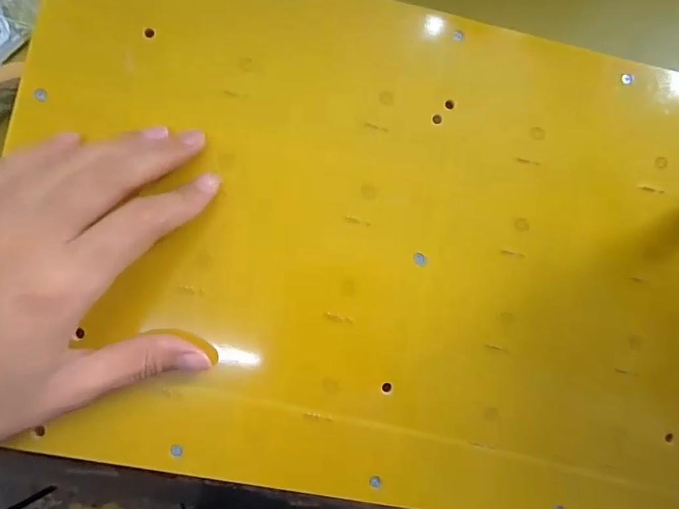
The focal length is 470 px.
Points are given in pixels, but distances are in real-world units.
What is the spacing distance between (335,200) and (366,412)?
0.10 meters

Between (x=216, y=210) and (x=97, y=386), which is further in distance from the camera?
(x=216, y=210)

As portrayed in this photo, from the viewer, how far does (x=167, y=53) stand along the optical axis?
8.93 inches

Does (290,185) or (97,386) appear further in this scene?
(290,185)

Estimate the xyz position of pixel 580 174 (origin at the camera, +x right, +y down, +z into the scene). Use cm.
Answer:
(12.5, -4.1, 24.0)

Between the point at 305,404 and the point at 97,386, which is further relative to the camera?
the point at 305,404

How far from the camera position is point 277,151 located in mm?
229

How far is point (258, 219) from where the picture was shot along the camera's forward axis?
227 mm

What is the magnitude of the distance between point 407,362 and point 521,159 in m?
0.12

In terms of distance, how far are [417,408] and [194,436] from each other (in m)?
0.10

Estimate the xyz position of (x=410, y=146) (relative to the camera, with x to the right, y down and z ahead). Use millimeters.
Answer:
(36, -54, 234)

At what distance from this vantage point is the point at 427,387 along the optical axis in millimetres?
228

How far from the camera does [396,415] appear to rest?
8.89 inches

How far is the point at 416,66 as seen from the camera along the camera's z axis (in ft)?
0.78

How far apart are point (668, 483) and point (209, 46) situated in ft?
1.05

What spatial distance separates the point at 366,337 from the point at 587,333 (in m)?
0.11

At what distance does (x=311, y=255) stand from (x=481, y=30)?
14.7cm

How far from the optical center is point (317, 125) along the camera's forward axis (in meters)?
0.23

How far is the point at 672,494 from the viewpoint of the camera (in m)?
0.24

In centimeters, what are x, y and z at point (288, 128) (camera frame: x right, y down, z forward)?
(-2.5, -6.2, 23.1)

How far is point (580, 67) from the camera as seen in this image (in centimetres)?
24.7
